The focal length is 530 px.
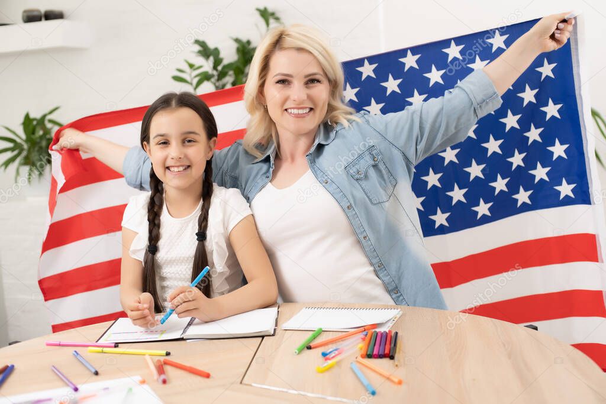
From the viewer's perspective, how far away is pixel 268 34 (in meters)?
1.63

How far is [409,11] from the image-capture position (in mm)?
2592

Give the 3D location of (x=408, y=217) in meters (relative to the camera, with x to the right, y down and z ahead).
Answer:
(0.33, 0.05, 1.65)

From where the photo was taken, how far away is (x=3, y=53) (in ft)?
9.93

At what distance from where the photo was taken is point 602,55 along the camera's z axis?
2.07m

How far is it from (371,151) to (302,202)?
0.88 ft

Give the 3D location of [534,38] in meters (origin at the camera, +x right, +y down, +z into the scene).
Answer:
(0.68, -0.48, 1.56)

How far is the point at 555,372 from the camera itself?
0.88 metres

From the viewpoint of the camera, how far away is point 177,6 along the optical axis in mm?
3062

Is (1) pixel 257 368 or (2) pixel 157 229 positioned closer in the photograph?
(1) pixel 257 368

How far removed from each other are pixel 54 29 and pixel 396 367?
2.76 meters

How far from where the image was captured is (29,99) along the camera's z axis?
3191mm

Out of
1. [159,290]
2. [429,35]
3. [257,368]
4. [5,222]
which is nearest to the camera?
[257,368]

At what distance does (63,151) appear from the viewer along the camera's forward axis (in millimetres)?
1899

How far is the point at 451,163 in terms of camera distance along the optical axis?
192cm

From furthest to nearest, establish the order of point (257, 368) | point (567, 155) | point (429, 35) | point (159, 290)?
point (429, 35) → point (567, 155) → point (159, 290) → point (257, 368)

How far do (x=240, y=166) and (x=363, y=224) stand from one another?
17.3 inches

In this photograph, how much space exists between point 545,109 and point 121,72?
233 centimetres

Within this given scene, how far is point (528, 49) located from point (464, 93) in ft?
0.73

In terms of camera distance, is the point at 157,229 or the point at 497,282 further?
the point at 497,282

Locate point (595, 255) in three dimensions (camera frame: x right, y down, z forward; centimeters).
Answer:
(95, 17, 174)

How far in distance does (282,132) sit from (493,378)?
104cm

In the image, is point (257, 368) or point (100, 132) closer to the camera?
point (257, 368)
